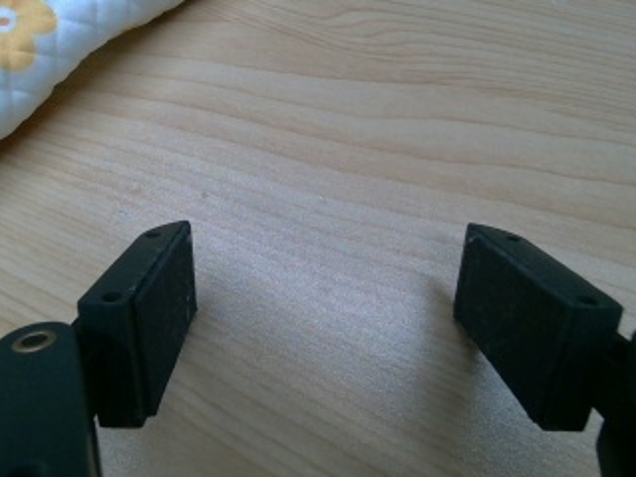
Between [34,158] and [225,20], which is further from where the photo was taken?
[225,20]

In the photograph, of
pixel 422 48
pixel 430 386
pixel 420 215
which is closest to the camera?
pixel 430 386

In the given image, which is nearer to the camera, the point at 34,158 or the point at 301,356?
the point at 301,356

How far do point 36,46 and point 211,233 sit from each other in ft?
0.229

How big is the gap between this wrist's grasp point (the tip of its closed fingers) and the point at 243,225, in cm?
2.4

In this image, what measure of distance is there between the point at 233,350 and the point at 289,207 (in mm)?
41

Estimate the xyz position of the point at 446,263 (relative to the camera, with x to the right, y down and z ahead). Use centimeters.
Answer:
(3.3, 0.6, 11.3)

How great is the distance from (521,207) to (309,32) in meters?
0.093

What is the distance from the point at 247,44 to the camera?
5.88 inches

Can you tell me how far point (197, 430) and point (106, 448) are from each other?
0.019m

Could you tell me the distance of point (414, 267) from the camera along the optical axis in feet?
0.367

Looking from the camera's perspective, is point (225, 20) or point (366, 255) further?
point (225, 20)

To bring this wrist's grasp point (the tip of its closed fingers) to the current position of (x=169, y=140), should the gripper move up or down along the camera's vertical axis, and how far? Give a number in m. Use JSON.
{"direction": "up", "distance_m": 0.036}

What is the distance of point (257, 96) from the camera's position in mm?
138

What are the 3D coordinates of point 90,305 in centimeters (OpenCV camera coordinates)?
(-3.2, 0.9, 5.8)

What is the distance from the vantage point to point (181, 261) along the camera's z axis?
0.082m

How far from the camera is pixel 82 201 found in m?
0.116

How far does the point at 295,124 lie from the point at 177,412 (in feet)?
0.285

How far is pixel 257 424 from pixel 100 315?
48 millimetres

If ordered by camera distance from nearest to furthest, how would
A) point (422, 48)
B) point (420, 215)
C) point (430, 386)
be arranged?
point (430, 386) < point (420, 215) < point (422, 48)

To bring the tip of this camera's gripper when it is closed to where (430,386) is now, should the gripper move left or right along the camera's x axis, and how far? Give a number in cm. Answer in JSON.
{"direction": "right", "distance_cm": 2.3}

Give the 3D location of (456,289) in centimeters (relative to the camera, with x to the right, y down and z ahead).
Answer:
(3.3, 1.2, 10.5)

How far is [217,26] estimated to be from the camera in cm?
15.3

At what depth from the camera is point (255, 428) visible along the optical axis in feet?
0.301

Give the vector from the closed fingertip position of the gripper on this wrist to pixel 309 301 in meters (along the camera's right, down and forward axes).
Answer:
(-0.004, 0.009, -0.007)

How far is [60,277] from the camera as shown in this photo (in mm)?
105

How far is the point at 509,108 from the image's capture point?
14.0cm
